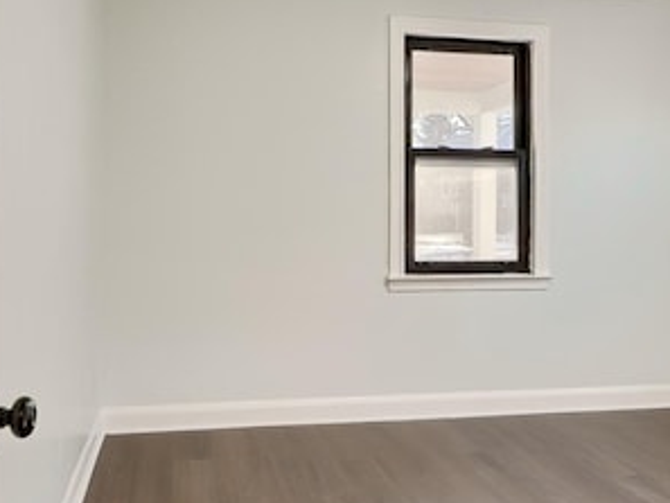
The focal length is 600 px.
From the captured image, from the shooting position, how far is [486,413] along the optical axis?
11.6ft

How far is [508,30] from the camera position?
348 cm

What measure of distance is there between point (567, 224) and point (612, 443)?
3.98ft

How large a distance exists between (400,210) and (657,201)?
162 centimetres

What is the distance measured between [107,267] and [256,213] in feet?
2.71

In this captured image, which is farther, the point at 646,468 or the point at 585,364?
the point at 585,364

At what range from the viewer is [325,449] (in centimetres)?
294

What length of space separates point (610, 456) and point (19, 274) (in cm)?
276

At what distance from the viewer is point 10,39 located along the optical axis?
1.30 metres

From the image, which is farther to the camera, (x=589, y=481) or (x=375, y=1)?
(x=375, y=1)

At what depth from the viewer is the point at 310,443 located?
9.93 feet

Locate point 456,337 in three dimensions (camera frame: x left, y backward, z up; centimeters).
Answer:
(-68, -351, -48)

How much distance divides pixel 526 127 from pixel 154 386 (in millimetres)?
2581

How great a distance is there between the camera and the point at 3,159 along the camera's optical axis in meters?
1.26

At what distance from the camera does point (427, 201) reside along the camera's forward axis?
3537 millimetres

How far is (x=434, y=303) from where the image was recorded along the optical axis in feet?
11.4

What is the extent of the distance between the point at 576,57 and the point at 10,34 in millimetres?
3220

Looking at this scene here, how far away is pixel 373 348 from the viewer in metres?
3.40

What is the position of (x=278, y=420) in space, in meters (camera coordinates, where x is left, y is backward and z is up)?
(0.32, -3.26, -0.90)

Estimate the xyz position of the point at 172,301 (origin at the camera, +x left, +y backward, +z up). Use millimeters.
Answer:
(874, -3139, -255)

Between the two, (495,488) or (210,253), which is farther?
(210,253)
